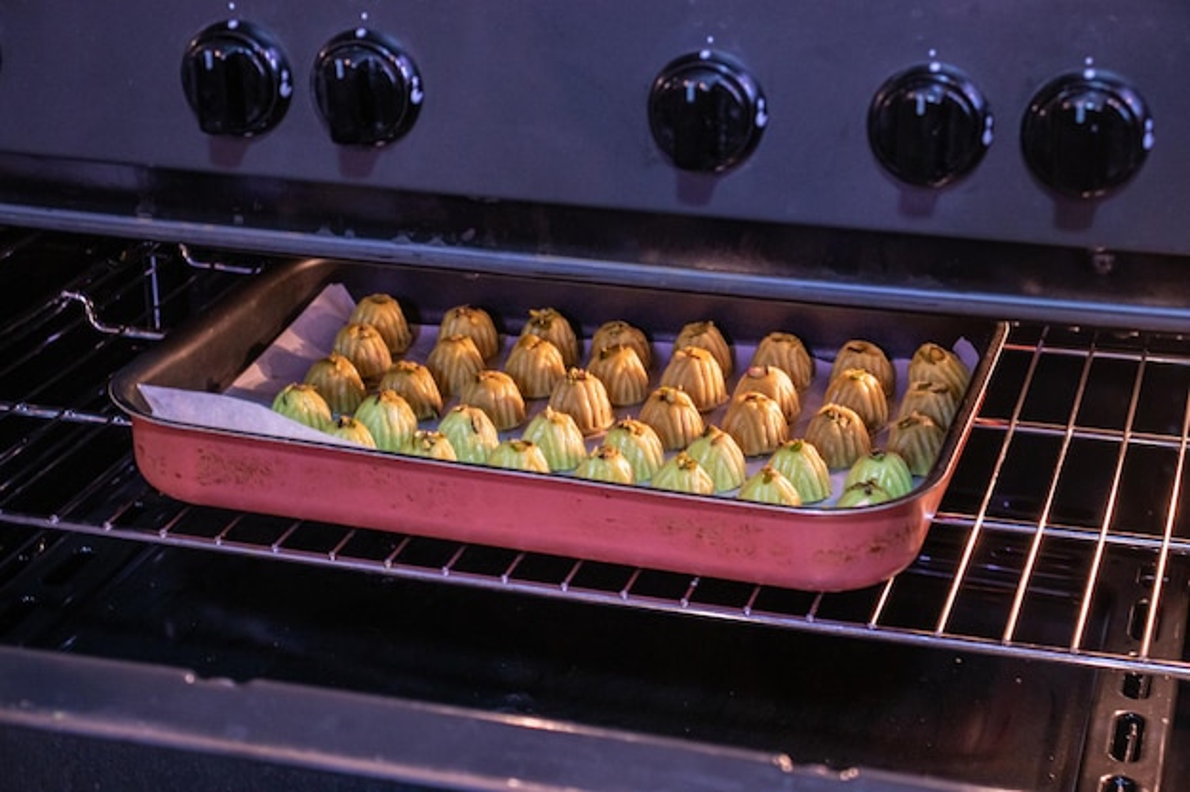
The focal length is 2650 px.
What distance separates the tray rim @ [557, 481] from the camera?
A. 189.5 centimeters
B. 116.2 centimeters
B.

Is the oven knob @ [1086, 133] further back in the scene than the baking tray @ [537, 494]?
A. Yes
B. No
B.

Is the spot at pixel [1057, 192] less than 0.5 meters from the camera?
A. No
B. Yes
A.

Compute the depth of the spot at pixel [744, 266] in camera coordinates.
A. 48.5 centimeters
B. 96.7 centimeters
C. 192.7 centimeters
B.

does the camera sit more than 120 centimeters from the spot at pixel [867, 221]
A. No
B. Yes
A.

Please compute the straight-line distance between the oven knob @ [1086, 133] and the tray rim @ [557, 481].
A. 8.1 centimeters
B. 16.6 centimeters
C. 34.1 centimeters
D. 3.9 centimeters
C.

